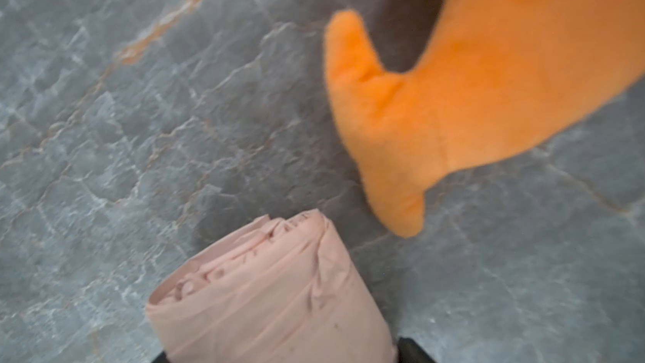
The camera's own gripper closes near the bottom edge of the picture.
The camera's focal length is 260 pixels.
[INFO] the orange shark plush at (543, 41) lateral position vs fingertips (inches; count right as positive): 1.9
